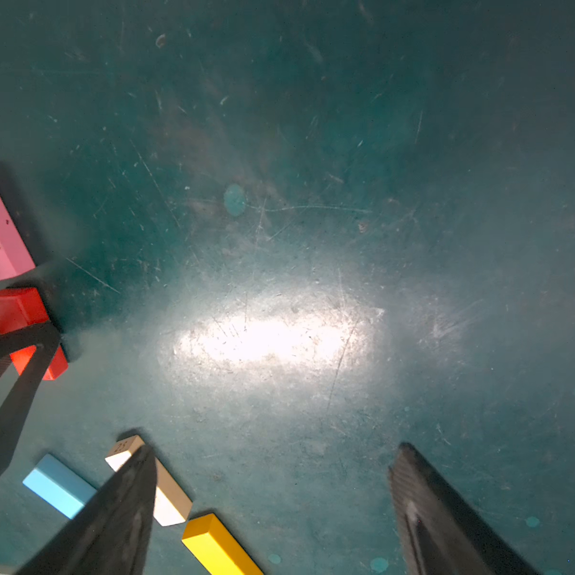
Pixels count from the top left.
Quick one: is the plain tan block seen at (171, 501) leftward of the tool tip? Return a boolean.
True
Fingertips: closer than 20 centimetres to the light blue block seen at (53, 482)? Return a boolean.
False
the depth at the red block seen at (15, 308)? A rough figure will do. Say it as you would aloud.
Twenty centimetres.
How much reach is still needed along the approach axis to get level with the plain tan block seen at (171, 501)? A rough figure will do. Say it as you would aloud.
Nine centimetres.
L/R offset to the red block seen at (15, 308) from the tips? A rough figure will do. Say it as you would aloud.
Sixteen centimetres to the left.
